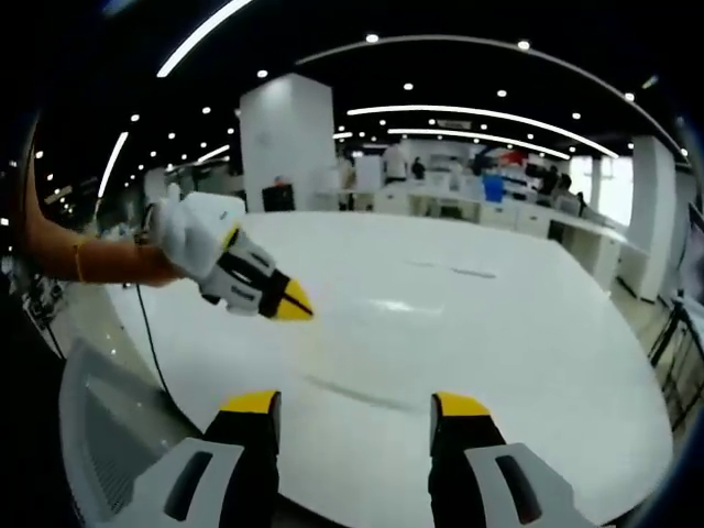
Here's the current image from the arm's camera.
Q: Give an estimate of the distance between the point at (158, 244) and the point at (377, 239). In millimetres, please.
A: 724 millimetres
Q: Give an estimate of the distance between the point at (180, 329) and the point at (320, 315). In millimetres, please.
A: 297 millimetres
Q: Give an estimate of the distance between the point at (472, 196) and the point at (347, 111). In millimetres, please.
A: 3259 millimetres
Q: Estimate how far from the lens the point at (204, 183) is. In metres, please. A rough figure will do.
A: 3.48 metres
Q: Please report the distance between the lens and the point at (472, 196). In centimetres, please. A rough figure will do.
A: 217 centimetres
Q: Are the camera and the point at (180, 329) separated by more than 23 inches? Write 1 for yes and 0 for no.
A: 0
